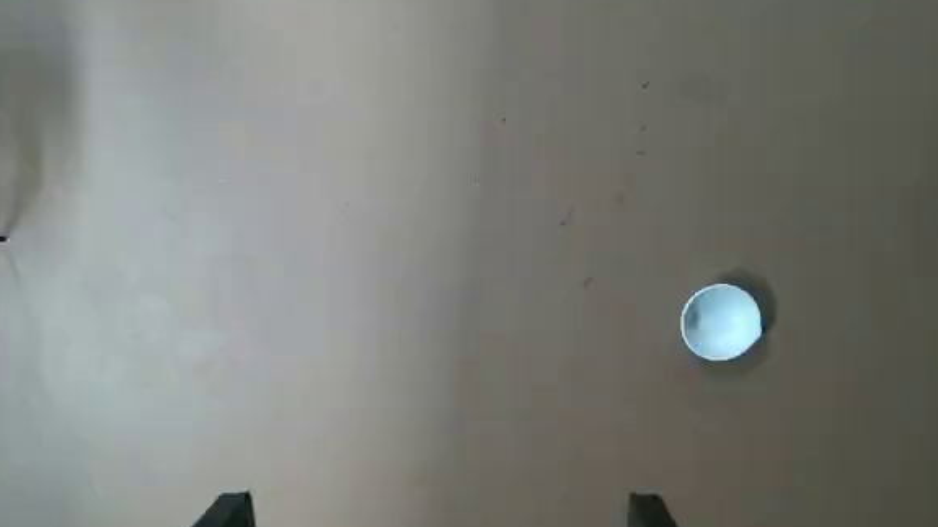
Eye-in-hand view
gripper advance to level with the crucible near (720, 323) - 389 mm
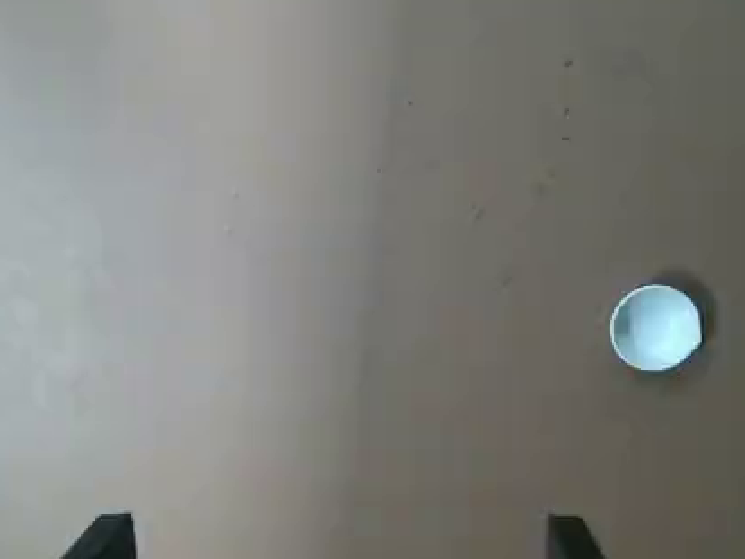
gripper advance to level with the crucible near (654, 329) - 378 mm
